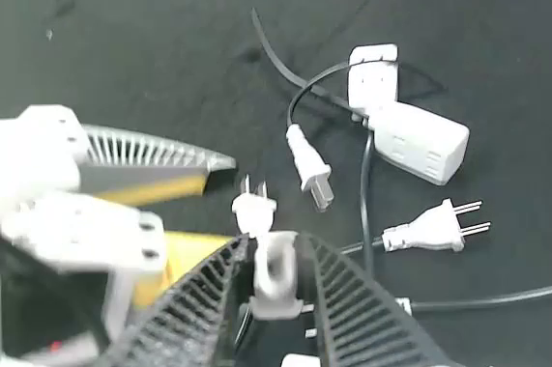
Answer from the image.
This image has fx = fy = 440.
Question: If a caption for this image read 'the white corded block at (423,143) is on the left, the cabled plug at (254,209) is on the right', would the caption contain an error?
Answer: Yes

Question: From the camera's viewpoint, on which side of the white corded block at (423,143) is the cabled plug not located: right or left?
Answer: Right

